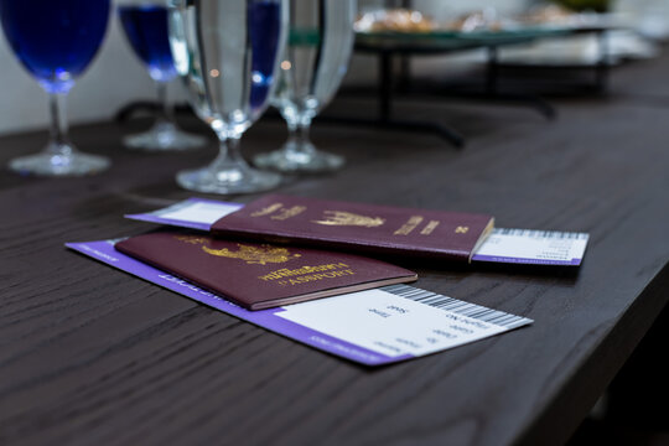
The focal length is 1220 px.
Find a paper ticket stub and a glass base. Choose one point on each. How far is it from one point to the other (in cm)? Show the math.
Paper ticket stub: pixel (346, 315), depth: about 45.6 cm
Glass base: pixel (228, 180), depth: about 69.5 cm
Gap in the image plane: about 8.7 cm
Depth gap = 69.5 - 45.6 = 23.9 cm
Distance = sqrt(gap in the image plane^2 + depth gap^2) = sqrt(8.7^2 + 23.9^2) = 25.4 cm
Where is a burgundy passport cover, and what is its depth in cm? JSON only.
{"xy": [262, 269], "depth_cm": 49.9}
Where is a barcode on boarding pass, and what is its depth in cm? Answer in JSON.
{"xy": [459, 306], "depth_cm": 47.3}
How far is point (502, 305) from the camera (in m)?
0.479
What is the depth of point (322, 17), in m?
0.739
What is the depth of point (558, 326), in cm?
45.7
